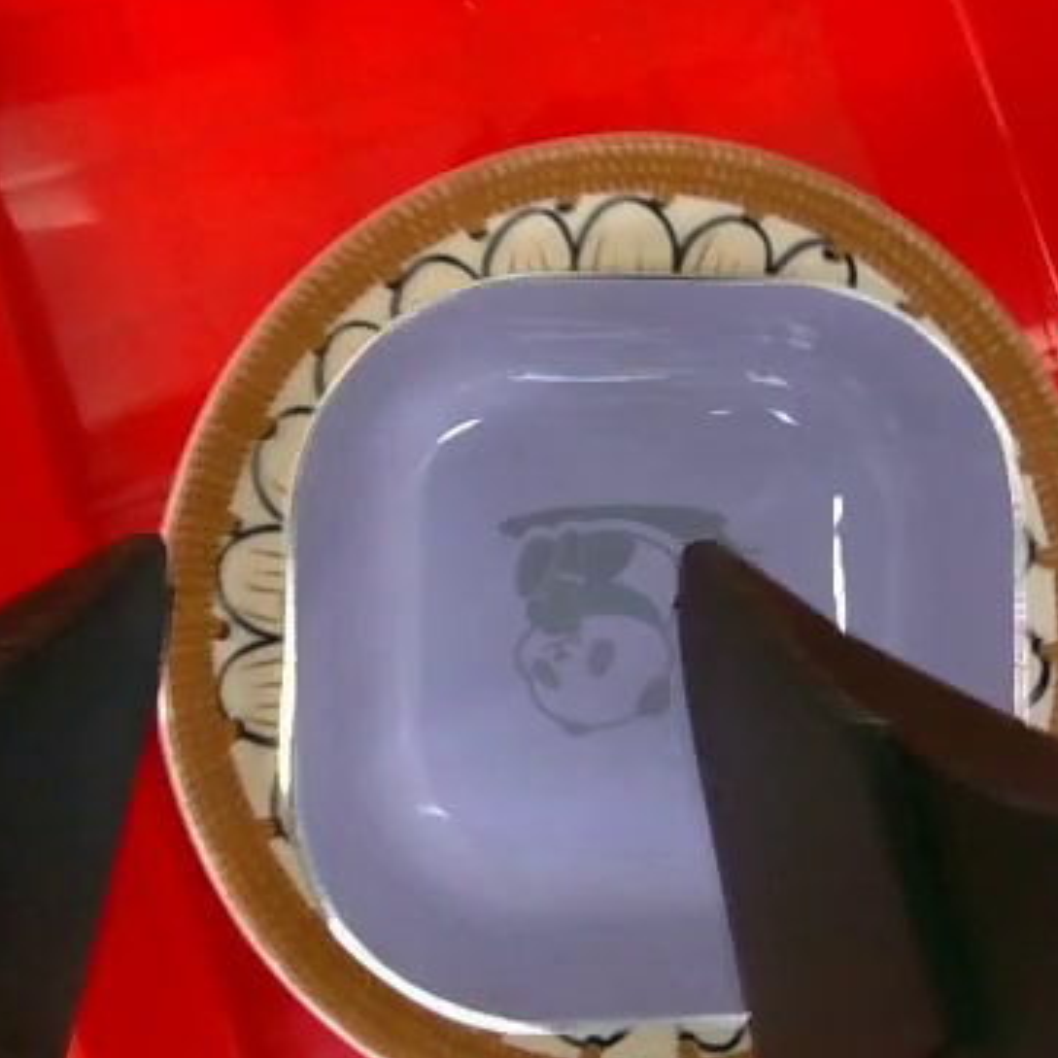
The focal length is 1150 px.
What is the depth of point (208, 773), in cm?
22.1
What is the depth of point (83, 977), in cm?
11.8
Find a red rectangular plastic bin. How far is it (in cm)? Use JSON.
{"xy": [77, 21], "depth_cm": 26.9}
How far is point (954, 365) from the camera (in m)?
0.217
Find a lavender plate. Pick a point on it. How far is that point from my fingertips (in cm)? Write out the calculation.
Where the fingertips would meet: pixel (417, 567), depth ~ 14.9 cm
Lavender plate: pixel (511, 470), depth ~ 23.9 cm
Ahead = object depth - fingertip depth = 23.9 - 14.9 = 9.0 cm
Right of the fingertips ~ 1.6 cm
Down from the fingertips ~ -0.9 cm
Distance = sqrt(ahead**2 + right**2 + down**2) = sqrt(9.0**2 + 1.6**2 + (-0.9)**2) = 9.2 cm
